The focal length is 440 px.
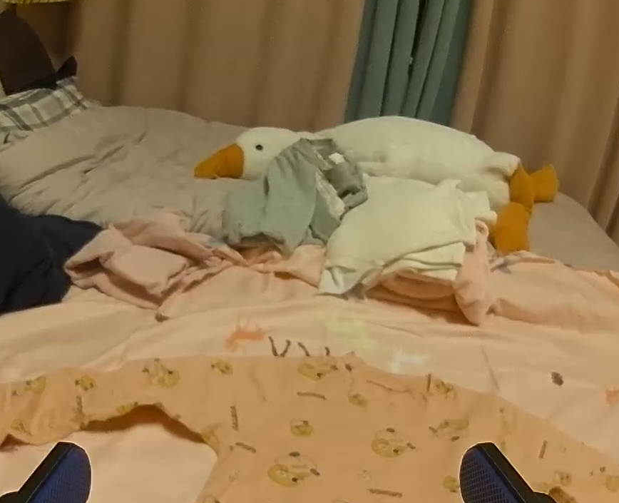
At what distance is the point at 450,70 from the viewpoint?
4.530ft

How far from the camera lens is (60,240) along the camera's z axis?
0.65m

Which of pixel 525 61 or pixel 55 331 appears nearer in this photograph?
pixel 55 331

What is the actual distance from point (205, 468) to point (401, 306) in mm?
439

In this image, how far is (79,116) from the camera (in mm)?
987

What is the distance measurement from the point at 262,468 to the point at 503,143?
143.5 cm

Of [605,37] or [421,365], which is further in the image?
[605,37]

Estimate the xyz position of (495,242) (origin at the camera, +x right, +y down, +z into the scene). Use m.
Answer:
(0.411, -0.031, 0.915)

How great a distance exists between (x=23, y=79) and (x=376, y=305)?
118.9cm

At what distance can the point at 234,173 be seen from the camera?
99.3 centimetres

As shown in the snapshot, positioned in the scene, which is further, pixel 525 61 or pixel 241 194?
pixel 525 61

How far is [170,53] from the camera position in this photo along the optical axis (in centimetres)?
141.2

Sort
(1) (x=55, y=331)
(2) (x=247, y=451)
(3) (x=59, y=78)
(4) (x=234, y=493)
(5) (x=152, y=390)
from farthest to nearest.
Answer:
(3) (x=59, y=78) > (1) (x=55, y=331) > (5) (x=152, y=390) > (2) (x=247, y=451) > (4) (x=234, y=493)

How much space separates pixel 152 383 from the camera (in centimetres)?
46.6

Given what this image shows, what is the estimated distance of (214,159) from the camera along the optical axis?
3.205 feet

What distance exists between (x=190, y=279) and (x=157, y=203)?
0.733ft

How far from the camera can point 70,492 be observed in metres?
0.08

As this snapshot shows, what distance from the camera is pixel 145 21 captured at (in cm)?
135.6

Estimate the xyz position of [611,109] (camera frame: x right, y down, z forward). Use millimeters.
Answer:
(1160, -594, 1351)

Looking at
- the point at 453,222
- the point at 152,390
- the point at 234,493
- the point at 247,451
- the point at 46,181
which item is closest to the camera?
the point at 234,493

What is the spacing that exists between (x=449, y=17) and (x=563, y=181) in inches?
28.82

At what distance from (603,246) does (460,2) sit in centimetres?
90.3

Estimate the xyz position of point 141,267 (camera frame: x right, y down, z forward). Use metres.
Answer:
(-0.244, 0.020, 0.611)
